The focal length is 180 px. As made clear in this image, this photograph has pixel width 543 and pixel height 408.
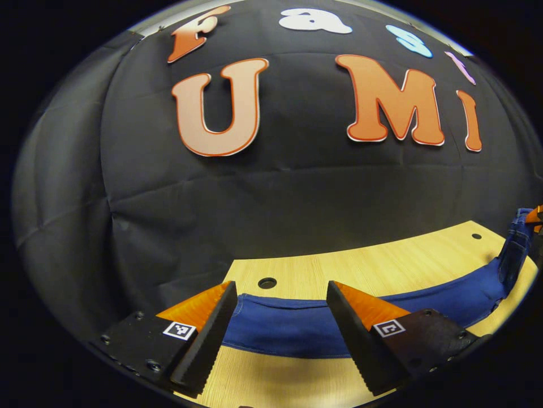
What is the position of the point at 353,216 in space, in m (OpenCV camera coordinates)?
(0.271, 0.045, 0.555)

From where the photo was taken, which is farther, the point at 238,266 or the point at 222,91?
the point at 238,266

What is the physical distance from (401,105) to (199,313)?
2.107 ft

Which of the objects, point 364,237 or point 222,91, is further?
point 364,237

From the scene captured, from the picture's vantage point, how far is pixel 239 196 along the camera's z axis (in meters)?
0.56

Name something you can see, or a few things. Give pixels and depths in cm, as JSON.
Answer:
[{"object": "jeans", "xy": [303, 326], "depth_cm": 32.1}]

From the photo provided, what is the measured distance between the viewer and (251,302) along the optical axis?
1.386 feet

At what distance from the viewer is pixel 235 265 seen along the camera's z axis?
0.65 metres

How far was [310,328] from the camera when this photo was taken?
31.0 centimetres

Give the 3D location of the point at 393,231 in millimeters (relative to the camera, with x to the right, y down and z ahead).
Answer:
(465, 117, 568)

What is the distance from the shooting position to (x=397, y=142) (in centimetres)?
41.6

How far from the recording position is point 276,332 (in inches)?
12.21

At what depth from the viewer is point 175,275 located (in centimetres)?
62.1

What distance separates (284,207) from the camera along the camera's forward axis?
563 millimetres

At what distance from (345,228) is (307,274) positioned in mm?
221

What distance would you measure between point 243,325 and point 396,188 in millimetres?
633

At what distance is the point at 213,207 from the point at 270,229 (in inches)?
8.25
